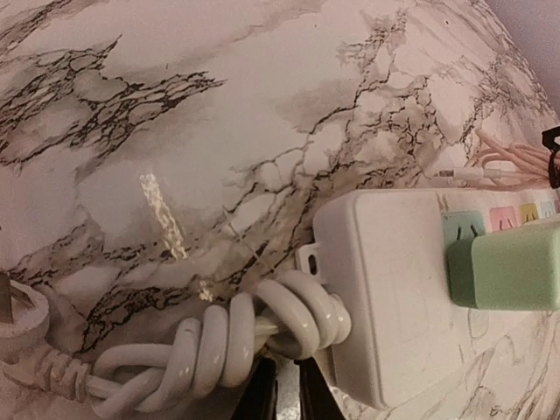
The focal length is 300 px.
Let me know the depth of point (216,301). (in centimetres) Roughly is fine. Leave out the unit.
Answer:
10
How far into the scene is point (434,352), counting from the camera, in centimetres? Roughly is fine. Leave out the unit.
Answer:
9
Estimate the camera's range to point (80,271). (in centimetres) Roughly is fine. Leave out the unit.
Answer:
8
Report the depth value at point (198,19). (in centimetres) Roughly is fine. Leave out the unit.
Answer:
13
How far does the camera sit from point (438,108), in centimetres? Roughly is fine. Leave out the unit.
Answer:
18
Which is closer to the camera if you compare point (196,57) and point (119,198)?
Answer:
point (119,198)
